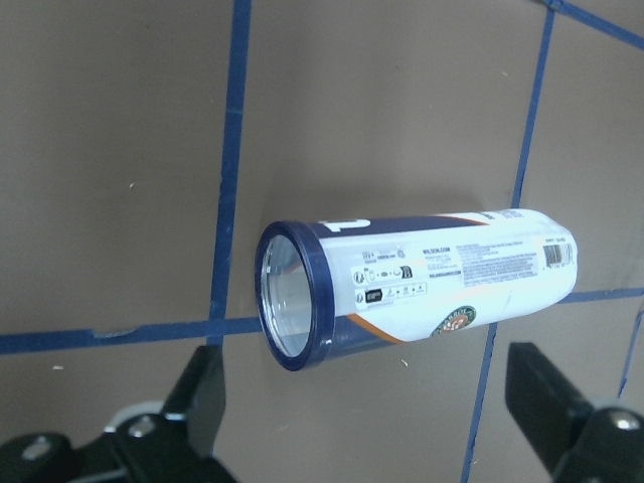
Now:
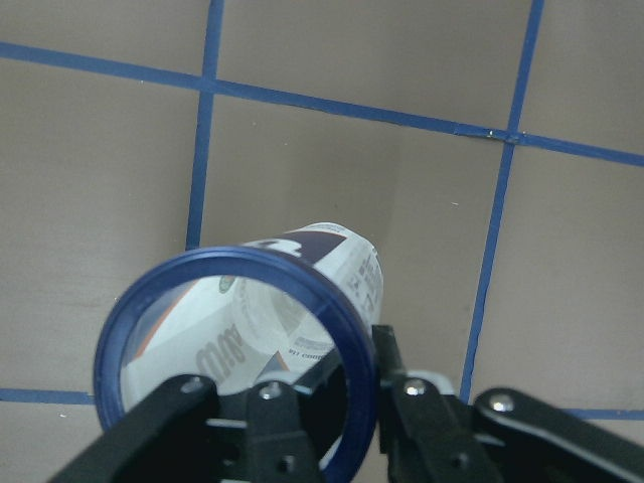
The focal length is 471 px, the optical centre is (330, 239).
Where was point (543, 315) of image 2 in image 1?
[564, 199]
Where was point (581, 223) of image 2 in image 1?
[596, 105]
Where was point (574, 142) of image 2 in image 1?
[597, 17]
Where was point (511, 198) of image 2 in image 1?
[548, 73]
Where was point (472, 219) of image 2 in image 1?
[516, 94]
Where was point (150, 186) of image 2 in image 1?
[174, 18]
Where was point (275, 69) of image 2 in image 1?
out of view
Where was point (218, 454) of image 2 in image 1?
on the gripper
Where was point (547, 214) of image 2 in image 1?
[574, 93]
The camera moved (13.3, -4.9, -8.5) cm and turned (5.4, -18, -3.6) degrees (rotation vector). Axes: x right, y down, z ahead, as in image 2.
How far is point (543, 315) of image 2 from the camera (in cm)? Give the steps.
Match in image 1: (564, 199)
Lens distortion: small
With the camera's turn undone = (564, 199) rotated by (-5.4, 18, 3.6) degrees = (792, 263)
Shift in x = 792 - 543 = 249 px
Pixels from centre = 792 - 330 = 462 px
Depth = (focal length * move right - pixels from centre * move ahead) / shift = (471 * 13.3 - 462 * (-8.5)) / 249 = (6264.3 - (-3927)) / 249 = 10191.3 / 249 = 40.9 cm
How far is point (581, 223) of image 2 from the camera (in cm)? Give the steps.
Match in image 1: (596, 105)
Lens distortion: small
With the camera's turn undone = (596, 105) rotated by (-5.4, 18, 3.6) degrees = (842, 148)
Shift in x = 842 - 581 = 261 px
Pixels from centre = 842 - 330 = 512 px
Depth = (focal length * move right - pixels from centre * move ahead) / shift = (471 * 13.3 - 512 * (-8.5)) / 261 = (6264.3 - (-4352)) / 261 = 10616.3 / 261 = 40.7 cm
